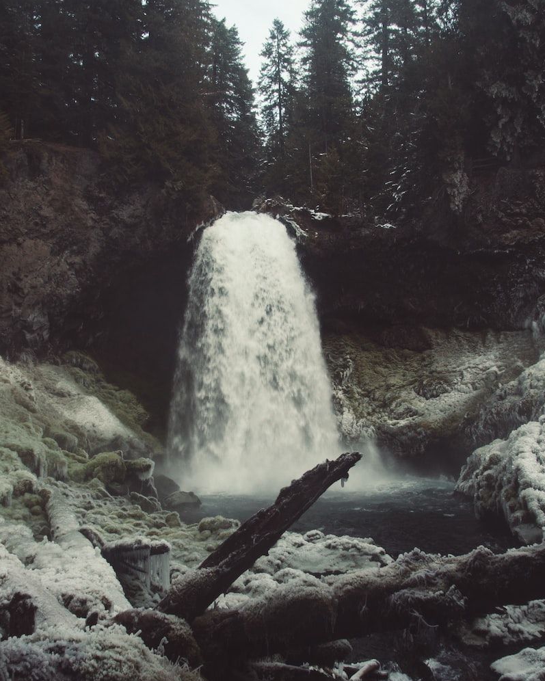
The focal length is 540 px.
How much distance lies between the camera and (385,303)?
2378cm

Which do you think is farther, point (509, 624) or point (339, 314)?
point (339, 314)

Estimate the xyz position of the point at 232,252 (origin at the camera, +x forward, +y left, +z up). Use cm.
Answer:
(2217, 164, 353)

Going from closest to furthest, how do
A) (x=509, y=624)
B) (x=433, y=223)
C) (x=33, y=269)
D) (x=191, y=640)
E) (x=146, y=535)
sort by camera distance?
1. (x=191, y=640)
2. (x=509, y=624)
3. (x=146, y=535)
4. (x=33, y=269)
5. (x=433, y=223)

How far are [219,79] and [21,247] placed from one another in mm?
19846

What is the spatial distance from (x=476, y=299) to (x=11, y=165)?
18.2 meters

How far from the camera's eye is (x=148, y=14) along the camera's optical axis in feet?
76.9

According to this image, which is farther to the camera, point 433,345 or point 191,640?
point 433,345

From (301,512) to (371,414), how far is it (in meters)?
17.6

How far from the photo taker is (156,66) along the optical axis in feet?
71.0

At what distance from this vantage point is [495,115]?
71.9 ft

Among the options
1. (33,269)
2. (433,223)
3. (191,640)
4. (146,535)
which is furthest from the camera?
(433,223)

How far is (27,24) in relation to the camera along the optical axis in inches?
817

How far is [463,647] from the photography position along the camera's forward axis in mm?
6581

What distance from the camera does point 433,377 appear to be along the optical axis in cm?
2155

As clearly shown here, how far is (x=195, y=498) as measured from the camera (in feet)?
50.8

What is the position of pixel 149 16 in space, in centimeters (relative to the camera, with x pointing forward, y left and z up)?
(2341, 515, 1351)

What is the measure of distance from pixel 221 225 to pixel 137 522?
14183mm

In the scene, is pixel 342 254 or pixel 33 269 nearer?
pixel 33 269

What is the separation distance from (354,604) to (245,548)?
950 millimetres

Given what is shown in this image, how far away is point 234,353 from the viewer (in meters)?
21.1

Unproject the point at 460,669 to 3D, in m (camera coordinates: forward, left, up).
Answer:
(6.01, -2.14, -3.74)

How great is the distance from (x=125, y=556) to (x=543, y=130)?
2203 cm
